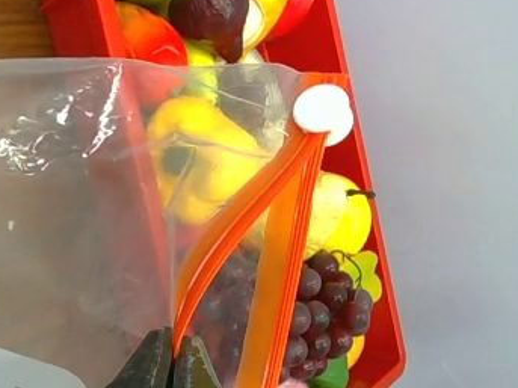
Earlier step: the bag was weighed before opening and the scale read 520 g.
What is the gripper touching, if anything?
The gripper appears to be holding the edge of the clear bag by its orange strip.
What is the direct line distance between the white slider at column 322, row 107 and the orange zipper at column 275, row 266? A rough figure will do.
about 0.05 meters
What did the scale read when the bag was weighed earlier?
The scale read 520 g.
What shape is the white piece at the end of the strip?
It is rounded, roughly like a disc.
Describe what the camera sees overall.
A clear plastic bag with an orange zip strip and a white slider lies over a red bin of colorful fruit and vegetables, including a bunch of dark grapes. The bin rests against a plain grey surface, with a bit of brown wood showing at the top left. Dark gripper fingers reach in from the bottom edge.
